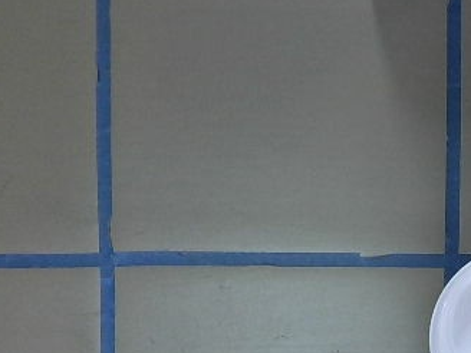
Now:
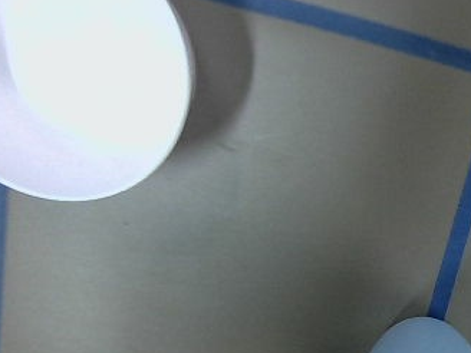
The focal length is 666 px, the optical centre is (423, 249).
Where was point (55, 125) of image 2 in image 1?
out of view
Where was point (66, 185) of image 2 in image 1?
out of view
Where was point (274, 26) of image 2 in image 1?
out of view
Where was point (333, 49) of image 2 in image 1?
out of view
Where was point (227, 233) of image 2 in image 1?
out of view
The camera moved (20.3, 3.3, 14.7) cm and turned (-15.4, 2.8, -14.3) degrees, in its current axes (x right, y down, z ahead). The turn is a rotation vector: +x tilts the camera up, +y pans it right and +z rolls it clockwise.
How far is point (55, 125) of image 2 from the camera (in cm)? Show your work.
In image 1: out of view, so can't triangulate
Depth ≈ 33.3 cm
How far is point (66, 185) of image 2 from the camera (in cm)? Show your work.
In image 1: out of view, so can't triangulate
Depth ≈ 30.9 cm
